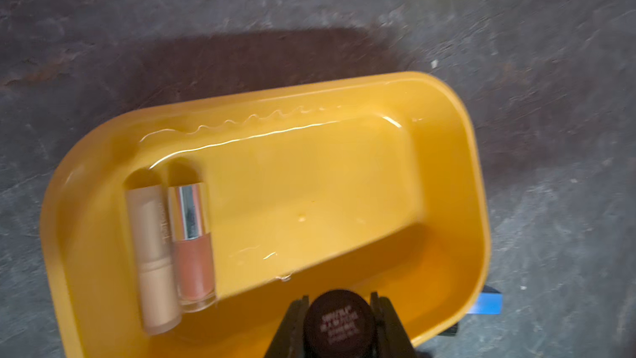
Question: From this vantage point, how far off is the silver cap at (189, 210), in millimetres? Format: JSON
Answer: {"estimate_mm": 178}

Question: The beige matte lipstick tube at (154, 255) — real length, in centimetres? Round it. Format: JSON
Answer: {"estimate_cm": 8}

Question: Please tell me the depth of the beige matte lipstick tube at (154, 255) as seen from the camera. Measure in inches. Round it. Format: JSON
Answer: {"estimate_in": 7}

